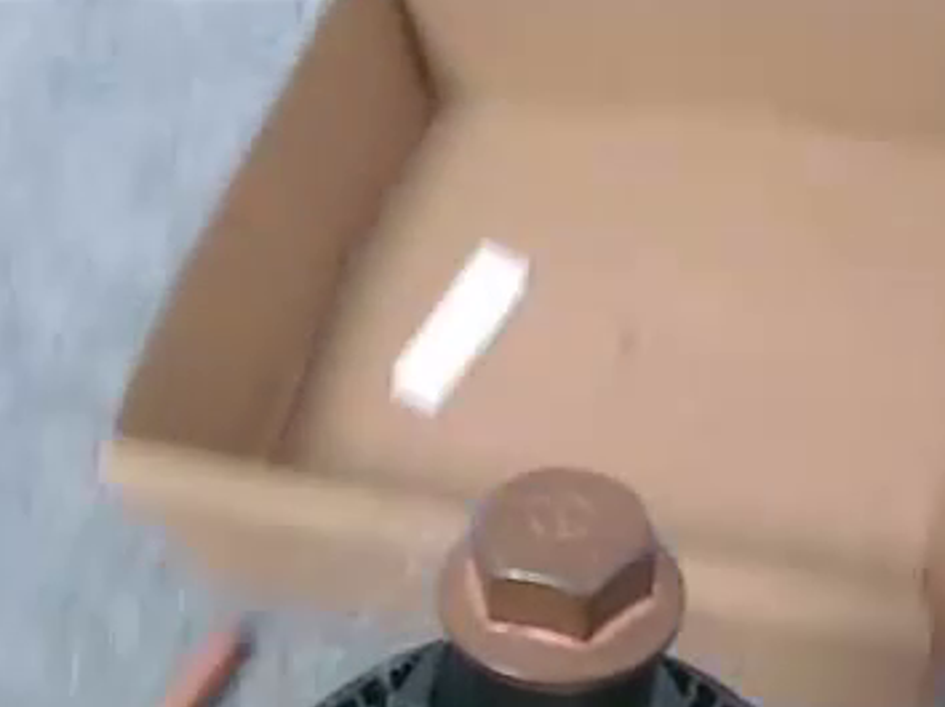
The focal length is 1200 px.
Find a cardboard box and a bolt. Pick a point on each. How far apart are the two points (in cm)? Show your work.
Cardboard box: at (743, 134), depth ≈ 37.7 cm
Bolt: at (559, 542), depth ≈ 10.6 cm
Gap across the image ≈ 12.3 cm
Depth gap = 37.7 - 10.6 = 27.1 cm
Straight-line distance = √(gap across the image² + depth gap²) = √(12.3² + 27.1²) = 29.8 cm
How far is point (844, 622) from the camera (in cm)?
23.7
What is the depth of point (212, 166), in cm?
40.5
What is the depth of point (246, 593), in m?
0.32
